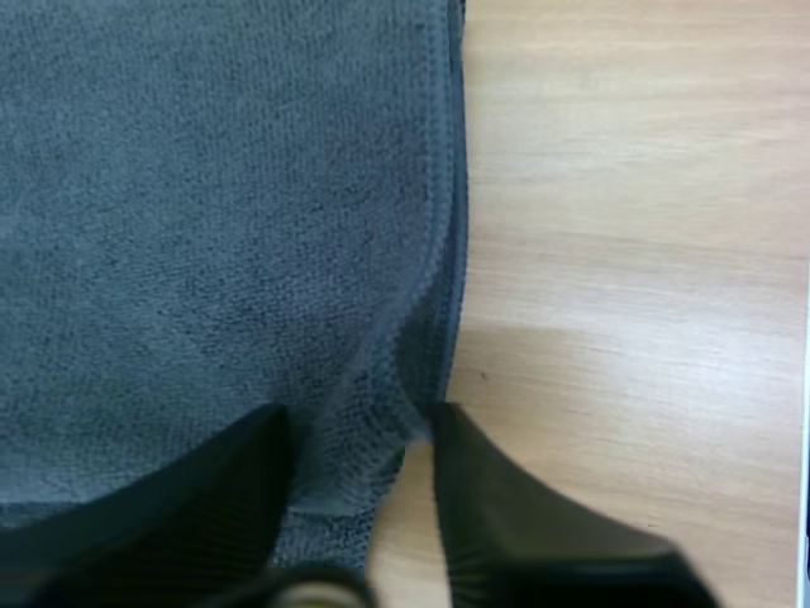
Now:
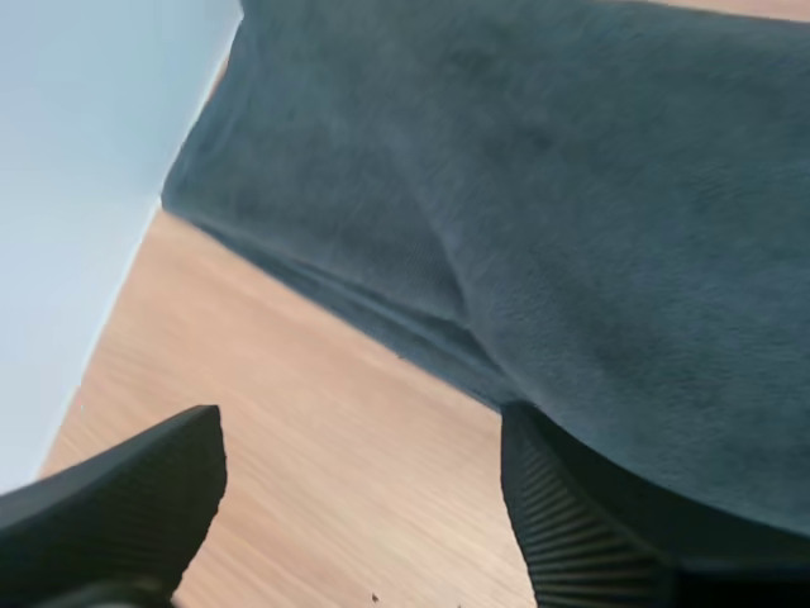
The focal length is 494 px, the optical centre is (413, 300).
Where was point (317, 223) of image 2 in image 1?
out of view
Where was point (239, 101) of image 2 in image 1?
out of view
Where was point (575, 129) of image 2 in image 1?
[17, 256]
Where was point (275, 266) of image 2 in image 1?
out of view
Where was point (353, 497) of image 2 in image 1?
out of view
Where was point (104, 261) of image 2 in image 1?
out of view
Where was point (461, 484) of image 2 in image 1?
out of view
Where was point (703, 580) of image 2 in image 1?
on the gripper
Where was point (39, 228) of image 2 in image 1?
out of view
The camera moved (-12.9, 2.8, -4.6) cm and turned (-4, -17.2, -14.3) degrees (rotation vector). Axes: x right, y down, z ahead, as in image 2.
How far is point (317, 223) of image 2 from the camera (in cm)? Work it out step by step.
Same point in image 1: out of view, so can't triangulate
Depth by eye ≈ 26.4 cm
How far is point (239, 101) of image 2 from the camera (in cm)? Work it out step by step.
Same point in image 1: out of view, so can't triangulate
Depth by eye ≈ 30.1 cm
